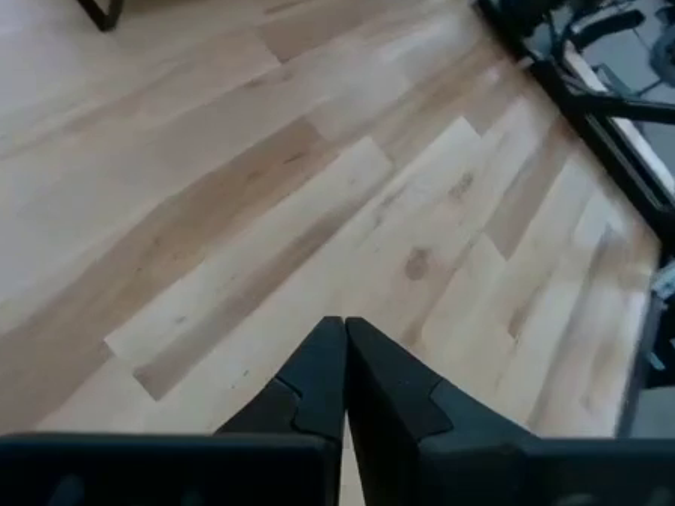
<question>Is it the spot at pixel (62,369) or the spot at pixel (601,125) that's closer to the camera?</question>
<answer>the spot at pixel (62,369)</answer>
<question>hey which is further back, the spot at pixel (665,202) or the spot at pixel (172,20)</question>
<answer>the spot at pixel (665,202)</answer>
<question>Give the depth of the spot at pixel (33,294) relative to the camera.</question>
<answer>9.3 in</answer>
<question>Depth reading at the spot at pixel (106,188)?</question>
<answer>10.9 in</answer>
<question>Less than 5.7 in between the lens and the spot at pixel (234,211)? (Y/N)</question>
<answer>N</answer>
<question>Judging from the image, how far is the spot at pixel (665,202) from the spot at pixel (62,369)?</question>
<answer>29.8 in</answer>
